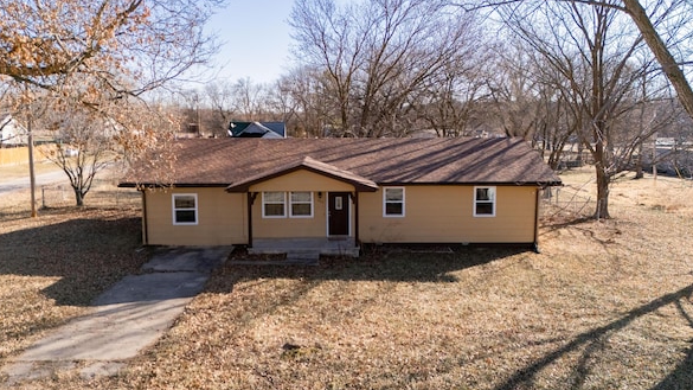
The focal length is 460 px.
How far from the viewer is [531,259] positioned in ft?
48.9

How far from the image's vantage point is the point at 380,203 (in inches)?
621

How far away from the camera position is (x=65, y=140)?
71.8 feet

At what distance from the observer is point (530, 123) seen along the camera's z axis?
31659mm

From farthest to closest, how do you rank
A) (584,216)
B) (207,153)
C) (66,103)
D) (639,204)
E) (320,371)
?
(639,204)
(584,216)
(207,153)
(66,103)
(320,371)

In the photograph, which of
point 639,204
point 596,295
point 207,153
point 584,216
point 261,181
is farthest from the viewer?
point 639,204

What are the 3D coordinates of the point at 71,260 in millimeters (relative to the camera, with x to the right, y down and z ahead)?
(-8219, 1946, 13856)

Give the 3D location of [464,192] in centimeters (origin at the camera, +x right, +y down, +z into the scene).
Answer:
(399, -8, 1566)

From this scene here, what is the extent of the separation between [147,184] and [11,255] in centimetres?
468

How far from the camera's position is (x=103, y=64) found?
9.71 meters

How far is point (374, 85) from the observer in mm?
28479

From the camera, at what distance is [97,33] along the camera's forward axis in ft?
29.5

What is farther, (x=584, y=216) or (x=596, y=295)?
(x=584, y=216)

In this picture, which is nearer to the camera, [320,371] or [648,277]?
[320,371]

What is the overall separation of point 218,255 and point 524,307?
9.07m

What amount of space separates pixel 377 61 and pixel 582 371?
22869mm

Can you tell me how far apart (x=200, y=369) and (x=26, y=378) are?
2.65 metres

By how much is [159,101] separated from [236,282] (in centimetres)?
540

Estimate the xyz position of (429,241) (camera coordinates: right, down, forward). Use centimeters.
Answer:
(284, 158, 1590)

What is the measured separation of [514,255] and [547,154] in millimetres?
29428

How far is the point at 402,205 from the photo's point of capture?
51.8ft

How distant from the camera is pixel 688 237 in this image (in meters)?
18.2

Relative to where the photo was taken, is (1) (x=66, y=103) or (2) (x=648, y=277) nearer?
(1) (x=66, y=103)
